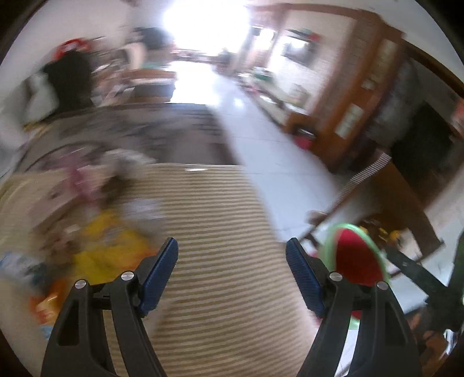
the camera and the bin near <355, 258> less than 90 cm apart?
yes
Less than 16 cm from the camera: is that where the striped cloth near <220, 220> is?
no
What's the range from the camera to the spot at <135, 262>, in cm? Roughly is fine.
roughly 20 cm
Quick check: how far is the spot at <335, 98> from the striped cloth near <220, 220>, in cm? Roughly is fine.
roughly 235 cm
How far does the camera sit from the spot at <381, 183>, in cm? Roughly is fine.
roughly 44 cm
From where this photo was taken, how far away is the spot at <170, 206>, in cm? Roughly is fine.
roughly 31 cm
